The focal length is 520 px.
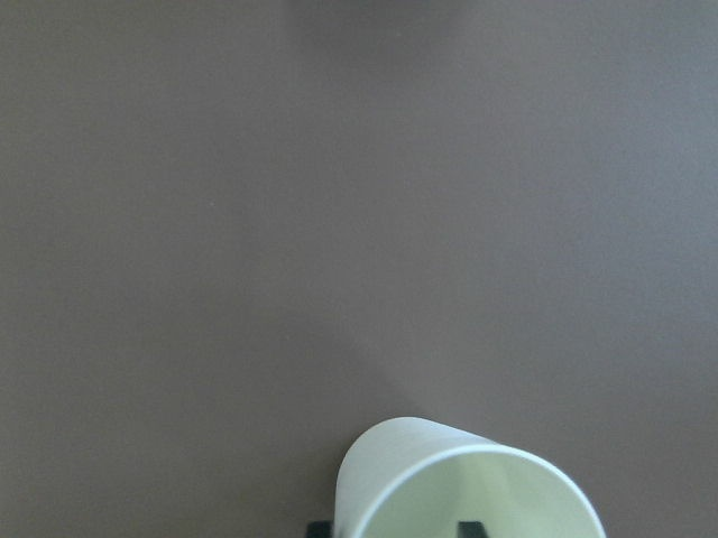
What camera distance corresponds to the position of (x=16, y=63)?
0.688 feet

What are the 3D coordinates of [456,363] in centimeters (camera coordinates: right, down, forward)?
(4.2, 4.0, 22.6)

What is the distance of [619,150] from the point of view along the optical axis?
24.3cm

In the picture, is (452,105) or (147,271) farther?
(452,105)

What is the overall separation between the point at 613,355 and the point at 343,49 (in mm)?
182

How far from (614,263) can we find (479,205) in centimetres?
6.9

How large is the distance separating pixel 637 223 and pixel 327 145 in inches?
5.81

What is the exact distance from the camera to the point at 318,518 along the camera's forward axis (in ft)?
0.70

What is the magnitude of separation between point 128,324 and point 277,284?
61mm

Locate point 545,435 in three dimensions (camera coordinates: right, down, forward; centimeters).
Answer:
(8.2, 7.2, 23.0)

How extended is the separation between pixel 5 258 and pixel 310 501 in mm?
156

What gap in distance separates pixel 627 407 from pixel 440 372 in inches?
3.51

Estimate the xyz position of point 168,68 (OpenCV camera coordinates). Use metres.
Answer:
(-0.080, -0.085, 0.218)

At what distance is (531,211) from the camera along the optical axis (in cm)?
23.5

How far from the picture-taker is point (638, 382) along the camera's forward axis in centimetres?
23.7

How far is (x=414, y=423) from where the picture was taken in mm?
216

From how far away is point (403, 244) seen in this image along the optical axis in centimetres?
22.7

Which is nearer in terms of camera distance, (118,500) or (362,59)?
(118,500)

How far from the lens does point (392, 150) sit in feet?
0.75

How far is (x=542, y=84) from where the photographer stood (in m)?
0.24
